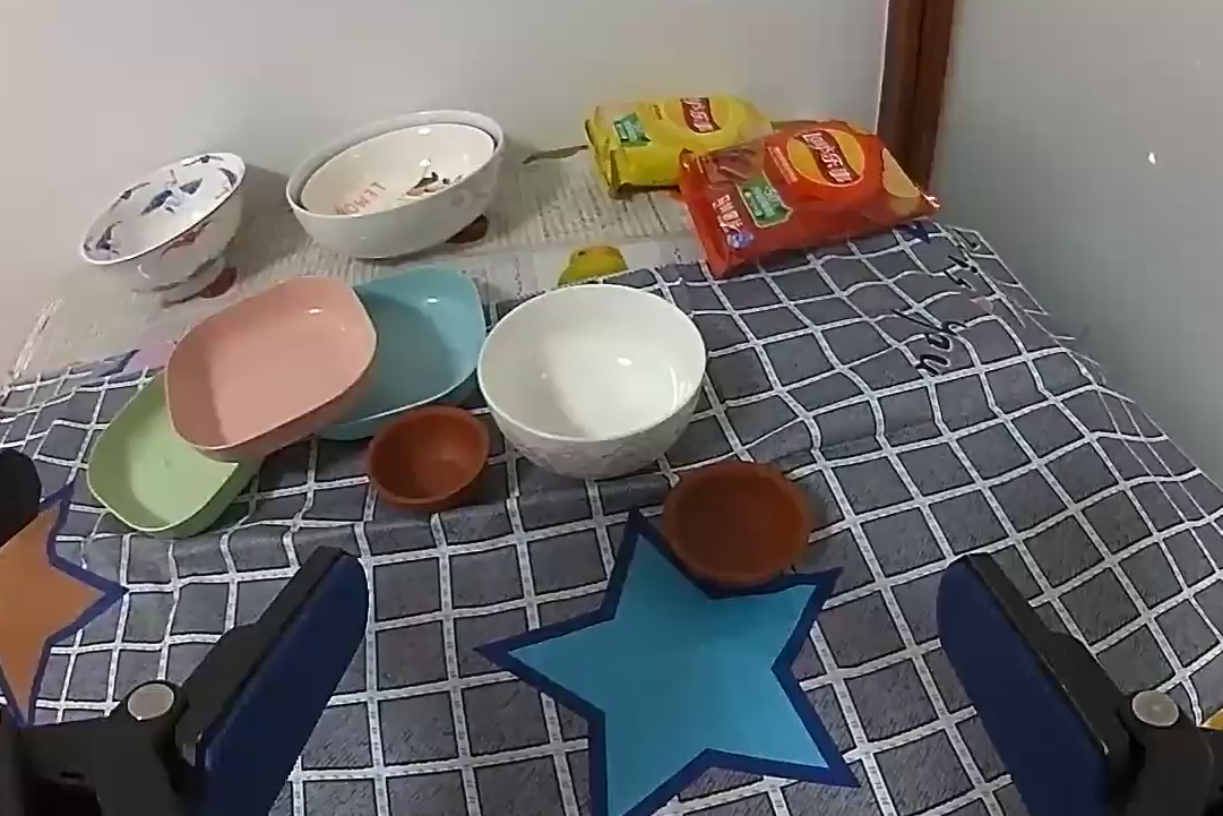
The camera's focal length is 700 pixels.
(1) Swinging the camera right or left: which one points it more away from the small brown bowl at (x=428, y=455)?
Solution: right
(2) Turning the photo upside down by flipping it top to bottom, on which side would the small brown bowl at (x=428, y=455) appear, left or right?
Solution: left
